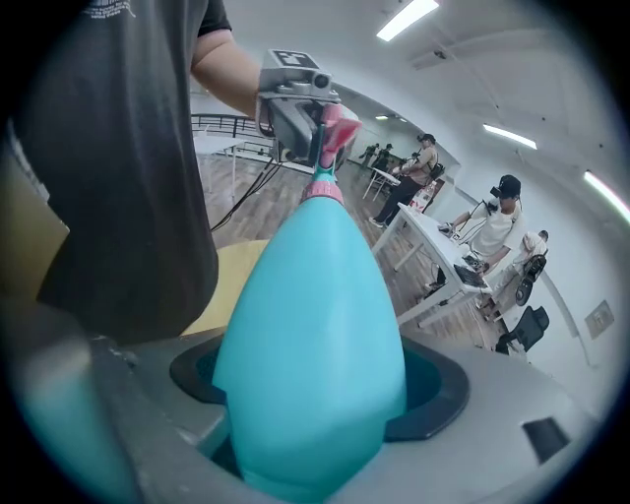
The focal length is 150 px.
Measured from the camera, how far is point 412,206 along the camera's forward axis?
136.5 centimetres

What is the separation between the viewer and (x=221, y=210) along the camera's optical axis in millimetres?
2171

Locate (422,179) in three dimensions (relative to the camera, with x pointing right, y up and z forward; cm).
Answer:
(211.4, 138.0, 231.9)

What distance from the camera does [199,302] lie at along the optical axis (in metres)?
0.317

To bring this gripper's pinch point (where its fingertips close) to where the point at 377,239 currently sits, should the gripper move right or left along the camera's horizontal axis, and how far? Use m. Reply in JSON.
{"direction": "right", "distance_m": 1.284}

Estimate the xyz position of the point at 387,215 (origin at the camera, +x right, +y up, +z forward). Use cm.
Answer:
(163.8, 80.0, 301.8)

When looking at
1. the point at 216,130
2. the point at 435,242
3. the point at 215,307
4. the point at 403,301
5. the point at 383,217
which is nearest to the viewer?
the point at 215,307

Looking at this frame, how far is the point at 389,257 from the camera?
98.25 inches

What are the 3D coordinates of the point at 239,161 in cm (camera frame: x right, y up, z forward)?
(-224.6, 278.2, 396.1)

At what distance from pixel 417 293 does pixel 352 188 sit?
153.18 inches

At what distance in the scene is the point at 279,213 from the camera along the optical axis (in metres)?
2.475

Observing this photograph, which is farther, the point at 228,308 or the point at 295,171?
the point at 295,171

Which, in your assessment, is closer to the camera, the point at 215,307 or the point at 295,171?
the point at 215,307

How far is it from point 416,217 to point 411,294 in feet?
4.171

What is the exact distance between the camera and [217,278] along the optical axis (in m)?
0.393

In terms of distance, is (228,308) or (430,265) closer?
(228,308)

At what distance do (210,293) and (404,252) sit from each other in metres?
3.273

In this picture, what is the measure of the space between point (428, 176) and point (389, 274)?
2046 millimetres

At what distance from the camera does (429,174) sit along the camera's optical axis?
2.215m

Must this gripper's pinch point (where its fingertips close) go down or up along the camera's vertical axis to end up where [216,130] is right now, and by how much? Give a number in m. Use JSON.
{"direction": "up", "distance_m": 4.213}

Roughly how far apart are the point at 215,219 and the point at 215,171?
2145mm

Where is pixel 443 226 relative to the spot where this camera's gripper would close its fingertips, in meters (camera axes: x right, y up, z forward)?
(1.453, 0.326, 1.222)

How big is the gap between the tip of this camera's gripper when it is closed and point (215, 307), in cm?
35.8

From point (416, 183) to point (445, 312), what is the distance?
2358mm

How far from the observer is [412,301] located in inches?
74.43

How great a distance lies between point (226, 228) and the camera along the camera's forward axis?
189.7 centimetres

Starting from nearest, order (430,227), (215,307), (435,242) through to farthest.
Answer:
(215,307) → (435,242) → (430,227)
